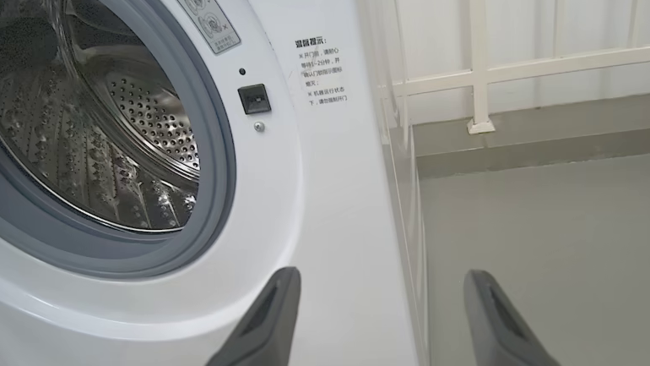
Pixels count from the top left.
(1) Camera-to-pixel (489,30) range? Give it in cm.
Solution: 102.6
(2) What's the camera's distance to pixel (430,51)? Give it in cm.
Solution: 107.0
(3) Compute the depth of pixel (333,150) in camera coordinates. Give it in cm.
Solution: 31.9
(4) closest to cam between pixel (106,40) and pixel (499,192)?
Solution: pixel (106,40)
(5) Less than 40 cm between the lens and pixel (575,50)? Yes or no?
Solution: No.
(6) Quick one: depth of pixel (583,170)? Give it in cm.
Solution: 93.9
